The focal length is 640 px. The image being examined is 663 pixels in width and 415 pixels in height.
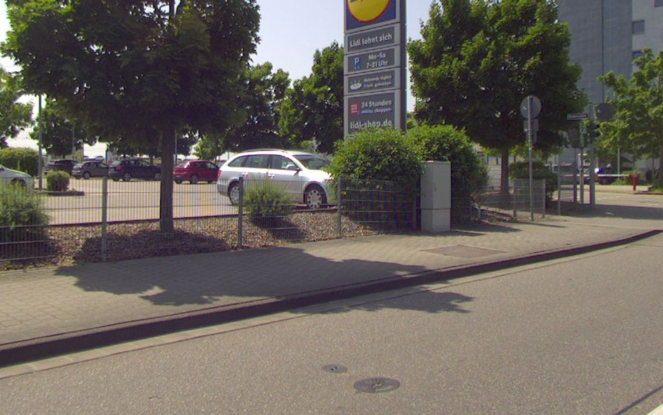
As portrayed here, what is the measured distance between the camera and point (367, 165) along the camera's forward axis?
45.6ft

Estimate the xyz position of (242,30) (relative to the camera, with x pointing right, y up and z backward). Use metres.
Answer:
(-1.32, 2.57, -9.47)

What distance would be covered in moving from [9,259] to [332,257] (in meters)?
4.61

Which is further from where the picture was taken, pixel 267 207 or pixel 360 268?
pixel 267 207

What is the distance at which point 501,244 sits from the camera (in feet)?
40.4

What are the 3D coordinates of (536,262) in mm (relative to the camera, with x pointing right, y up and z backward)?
(3185, -821, -10979)

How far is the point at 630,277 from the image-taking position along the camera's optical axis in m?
9.77

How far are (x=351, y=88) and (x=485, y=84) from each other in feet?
17.7

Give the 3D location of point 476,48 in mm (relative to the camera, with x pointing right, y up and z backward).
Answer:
(5015, 5383, -23506)

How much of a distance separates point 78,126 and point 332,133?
88.1ft

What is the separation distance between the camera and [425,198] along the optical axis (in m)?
14.3

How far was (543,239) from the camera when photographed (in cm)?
1323

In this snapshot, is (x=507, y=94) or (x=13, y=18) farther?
(x=507, y=94)

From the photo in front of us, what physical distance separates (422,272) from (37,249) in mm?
5236

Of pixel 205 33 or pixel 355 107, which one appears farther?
pixel 355 107

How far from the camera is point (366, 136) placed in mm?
14074

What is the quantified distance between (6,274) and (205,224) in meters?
4.21

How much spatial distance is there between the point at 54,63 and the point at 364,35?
1319cm

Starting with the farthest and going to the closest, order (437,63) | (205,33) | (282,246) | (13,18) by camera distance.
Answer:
(437,63), (282,246), (205,33), (13,18)

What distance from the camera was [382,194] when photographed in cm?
1413

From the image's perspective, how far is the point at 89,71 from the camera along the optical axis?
8273 mm

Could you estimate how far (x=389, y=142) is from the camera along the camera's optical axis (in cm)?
1405

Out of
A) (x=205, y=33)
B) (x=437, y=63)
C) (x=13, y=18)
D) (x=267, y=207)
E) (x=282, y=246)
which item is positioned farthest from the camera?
(x=437, y=63)
